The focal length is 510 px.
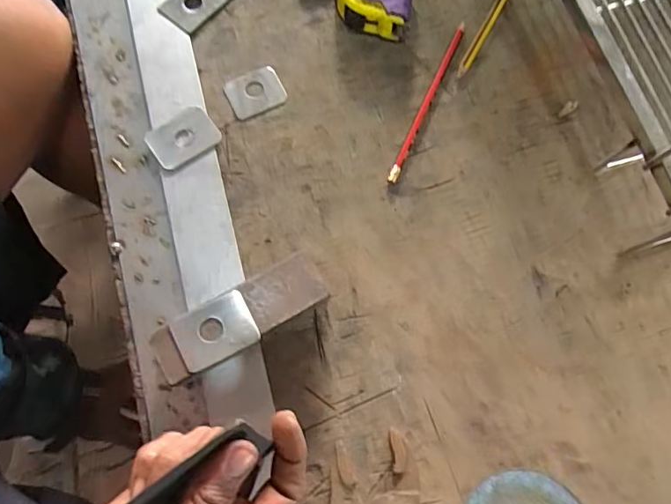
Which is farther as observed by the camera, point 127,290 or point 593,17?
point 127,290

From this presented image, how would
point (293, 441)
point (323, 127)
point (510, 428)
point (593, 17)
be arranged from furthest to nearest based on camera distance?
point (323, 127) > point (510, 428) > point (593, 17) > point (293, 441)

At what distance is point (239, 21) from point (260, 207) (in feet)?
0.576

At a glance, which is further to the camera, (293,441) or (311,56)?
(311,56)

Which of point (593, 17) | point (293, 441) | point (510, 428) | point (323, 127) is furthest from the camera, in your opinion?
point (323, 127)

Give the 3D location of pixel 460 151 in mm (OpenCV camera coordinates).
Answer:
(105, -85, 427)

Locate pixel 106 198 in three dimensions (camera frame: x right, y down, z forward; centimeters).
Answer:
(-18.2, -4.3, 40.8)

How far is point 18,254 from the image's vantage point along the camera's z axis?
42.7 cm

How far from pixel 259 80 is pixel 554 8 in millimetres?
284

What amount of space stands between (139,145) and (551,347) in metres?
0.363

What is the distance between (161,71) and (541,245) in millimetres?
350

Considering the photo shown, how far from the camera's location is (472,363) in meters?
0.390

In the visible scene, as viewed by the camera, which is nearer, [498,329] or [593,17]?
[593,17]

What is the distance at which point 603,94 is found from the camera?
1.470ft

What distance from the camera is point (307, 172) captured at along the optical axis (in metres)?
0.420

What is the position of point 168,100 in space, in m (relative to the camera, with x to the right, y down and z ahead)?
(-0.140, -0.127, 0.426)

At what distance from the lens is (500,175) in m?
0.425

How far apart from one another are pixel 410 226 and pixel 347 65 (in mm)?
153

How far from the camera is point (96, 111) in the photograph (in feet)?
1.399

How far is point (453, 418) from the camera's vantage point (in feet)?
1.249

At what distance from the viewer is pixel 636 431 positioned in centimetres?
37.9

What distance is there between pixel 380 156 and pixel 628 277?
21.9cm

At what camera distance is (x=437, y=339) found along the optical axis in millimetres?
393
